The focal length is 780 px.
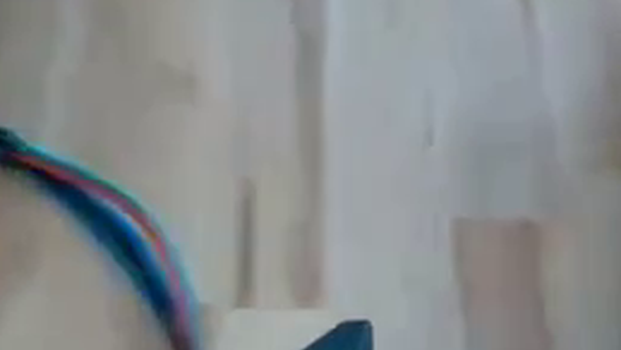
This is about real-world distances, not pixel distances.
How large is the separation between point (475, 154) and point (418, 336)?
0.244 feet

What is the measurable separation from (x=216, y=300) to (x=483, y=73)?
134 millimetres

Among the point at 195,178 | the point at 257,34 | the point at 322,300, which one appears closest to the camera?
the point at 322,300

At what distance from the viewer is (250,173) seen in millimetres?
271

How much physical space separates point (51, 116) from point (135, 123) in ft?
0.088

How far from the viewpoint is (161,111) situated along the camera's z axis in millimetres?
283

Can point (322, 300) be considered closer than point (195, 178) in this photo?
Yes

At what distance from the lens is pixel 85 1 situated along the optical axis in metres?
0.306

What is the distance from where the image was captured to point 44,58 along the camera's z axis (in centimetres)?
29.1

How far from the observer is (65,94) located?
28.4 cm

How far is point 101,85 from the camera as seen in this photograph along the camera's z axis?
0.940ft

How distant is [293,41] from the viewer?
30.2 cm

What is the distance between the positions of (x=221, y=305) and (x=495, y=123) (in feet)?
0.395

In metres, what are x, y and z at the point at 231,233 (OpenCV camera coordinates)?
(-0.024, 0.019, 0.259)

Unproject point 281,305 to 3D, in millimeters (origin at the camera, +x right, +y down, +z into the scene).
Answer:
(-8, 41, 247)

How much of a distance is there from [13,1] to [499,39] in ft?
0.592

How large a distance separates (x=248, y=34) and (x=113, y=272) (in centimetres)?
10.4

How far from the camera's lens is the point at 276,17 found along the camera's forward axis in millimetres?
308

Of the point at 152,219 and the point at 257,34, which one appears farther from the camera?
the point at 257,34

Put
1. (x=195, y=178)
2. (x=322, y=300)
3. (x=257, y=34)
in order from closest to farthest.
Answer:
(x=322, y=300) < (x=195, y=178) < (x=257, y=34)

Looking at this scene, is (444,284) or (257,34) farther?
(257,34)

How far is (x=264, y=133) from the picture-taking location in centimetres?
28.0

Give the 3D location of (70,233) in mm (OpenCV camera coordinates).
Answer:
(-73, 19, 257)
